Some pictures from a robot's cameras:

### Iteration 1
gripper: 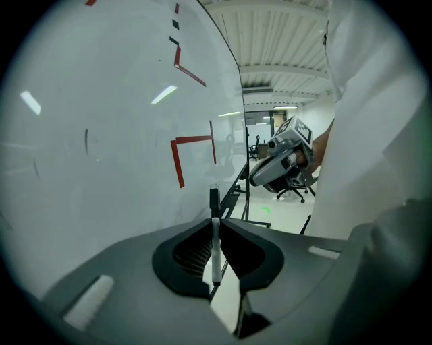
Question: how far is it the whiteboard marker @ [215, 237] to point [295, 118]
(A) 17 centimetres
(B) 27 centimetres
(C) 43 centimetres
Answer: B

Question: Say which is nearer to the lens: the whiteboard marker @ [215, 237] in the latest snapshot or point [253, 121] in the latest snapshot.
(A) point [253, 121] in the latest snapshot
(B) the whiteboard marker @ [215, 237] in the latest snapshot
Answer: B


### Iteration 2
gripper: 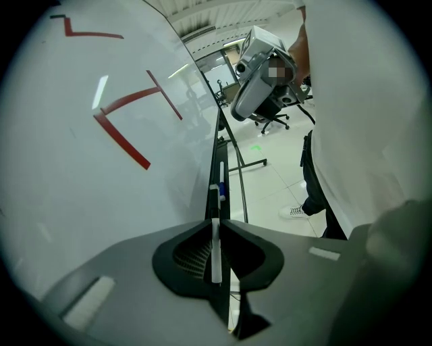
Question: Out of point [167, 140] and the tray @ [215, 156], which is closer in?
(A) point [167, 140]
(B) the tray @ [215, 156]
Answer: A

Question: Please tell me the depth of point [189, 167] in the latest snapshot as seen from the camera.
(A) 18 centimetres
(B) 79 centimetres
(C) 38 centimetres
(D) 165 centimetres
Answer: A

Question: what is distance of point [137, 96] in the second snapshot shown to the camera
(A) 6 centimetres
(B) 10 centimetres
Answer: B

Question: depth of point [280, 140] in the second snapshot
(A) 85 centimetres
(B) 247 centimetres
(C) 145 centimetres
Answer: C

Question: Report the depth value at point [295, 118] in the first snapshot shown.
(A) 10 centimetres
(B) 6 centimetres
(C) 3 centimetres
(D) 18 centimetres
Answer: D

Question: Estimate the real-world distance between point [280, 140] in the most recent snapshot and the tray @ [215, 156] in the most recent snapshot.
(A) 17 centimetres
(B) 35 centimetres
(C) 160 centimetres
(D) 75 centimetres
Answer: C

